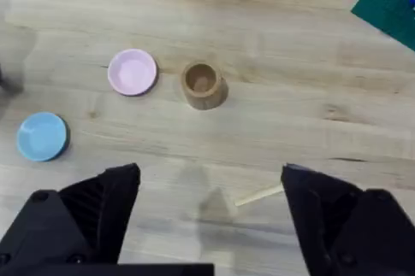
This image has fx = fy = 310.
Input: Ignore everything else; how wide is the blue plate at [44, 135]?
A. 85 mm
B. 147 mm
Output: A
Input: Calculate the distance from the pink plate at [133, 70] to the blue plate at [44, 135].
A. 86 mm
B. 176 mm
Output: B
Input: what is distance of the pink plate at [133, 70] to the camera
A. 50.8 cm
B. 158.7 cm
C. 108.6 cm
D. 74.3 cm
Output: A
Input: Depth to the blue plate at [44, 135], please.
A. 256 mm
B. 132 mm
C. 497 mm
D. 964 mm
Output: C
